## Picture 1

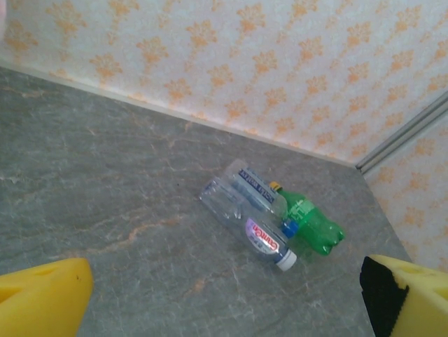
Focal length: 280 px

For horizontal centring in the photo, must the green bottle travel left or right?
left
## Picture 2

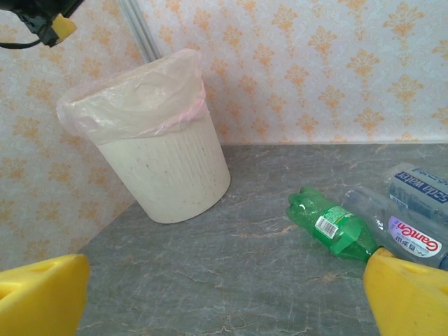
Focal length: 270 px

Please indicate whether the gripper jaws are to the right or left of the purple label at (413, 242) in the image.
left
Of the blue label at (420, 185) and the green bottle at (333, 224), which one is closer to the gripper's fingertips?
green bottle
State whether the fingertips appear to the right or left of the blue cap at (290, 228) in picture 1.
left
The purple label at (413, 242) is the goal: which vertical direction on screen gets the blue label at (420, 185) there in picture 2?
down
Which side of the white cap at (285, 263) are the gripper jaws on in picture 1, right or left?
left
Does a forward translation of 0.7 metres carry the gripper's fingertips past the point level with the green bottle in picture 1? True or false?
true
